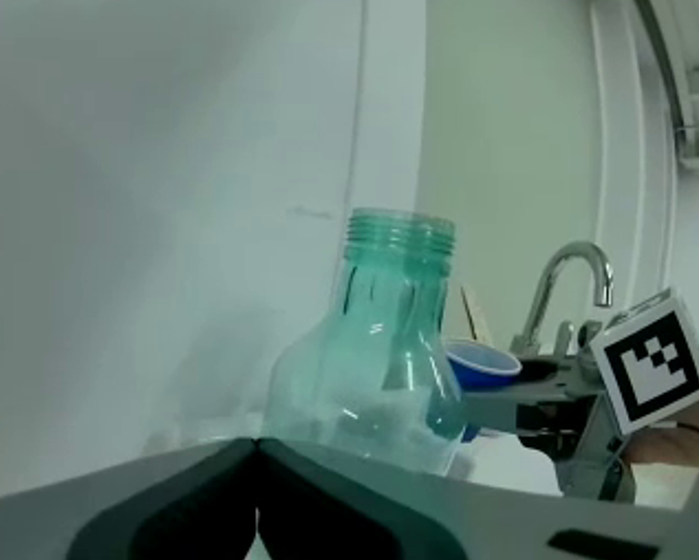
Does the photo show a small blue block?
No.
